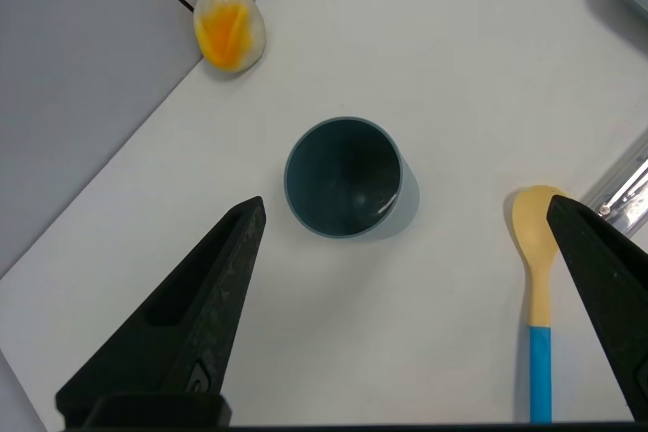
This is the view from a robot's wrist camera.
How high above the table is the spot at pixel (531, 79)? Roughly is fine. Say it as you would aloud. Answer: zero centimetres
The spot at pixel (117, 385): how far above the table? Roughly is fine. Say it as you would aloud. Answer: twenty-six centimetres
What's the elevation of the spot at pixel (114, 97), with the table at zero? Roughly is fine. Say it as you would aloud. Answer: four centimetres
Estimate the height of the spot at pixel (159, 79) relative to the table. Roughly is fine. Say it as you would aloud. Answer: two centimetres
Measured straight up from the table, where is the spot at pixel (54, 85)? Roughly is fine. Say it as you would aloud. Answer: nine centimetres
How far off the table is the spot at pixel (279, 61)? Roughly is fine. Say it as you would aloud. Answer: zero centimetres
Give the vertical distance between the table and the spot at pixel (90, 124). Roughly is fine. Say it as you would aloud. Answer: four centimetres
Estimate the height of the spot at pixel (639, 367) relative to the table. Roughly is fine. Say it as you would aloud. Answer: twenty-two centimetres
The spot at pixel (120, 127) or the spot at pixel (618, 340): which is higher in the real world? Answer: the spot at pixel (618, 340)
